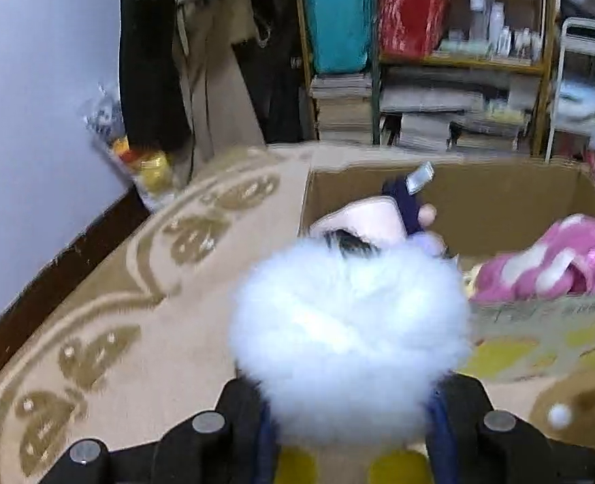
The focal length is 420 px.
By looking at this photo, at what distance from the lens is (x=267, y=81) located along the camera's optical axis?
4.076ft

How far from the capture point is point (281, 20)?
46.60 inches

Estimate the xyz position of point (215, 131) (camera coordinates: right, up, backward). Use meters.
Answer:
(-0.254, 0.332, -1.232)

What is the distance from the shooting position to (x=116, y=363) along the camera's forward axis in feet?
1.172

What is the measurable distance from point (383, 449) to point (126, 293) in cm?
42.4

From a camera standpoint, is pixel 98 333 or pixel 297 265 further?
pixel 98 333

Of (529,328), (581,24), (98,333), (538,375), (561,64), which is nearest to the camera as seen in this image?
(529,328)

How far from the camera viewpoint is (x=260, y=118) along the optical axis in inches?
49.63

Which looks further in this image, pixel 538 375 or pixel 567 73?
pixel 567 73

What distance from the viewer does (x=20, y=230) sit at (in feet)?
3.318

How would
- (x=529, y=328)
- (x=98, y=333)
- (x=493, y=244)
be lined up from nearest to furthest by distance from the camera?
(x=529, y=328) < (x=493, y=244) < (x=98, y=333)

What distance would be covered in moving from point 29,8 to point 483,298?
124.9 centimetres

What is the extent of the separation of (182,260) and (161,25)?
2.618 feet

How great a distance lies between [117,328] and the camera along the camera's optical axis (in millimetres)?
413

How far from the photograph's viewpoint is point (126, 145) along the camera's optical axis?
1.142m

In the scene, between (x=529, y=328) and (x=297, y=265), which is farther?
(x=529, y=328)

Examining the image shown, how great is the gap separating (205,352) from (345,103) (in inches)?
37.63

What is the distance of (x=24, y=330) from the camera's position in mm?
1035

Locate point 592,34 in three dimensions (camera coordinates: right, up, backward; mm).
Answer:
(725, 530, -769)

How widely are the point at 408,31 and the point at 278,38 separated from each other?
41.2 cm

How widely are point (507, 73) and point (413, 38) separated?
296 mm

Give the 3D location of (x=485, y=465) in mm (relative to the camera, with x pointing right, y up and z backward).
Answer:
(34, -43, -65)

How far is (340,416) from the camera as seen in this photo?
8.6cm
